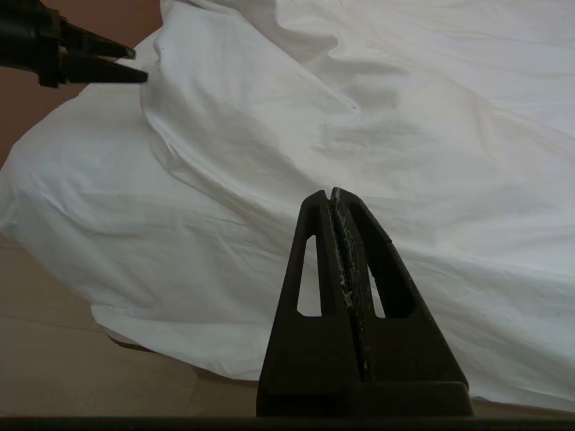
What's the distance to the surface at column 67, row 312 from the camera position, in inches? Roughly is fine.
39 inches
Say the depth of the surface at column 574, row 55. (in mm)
495 millimetres
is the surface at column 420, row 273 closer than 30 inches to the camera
yes
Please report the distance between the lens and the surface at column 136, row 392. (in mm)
835 millimetres
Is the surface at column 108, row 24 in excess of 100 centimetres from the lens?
yes
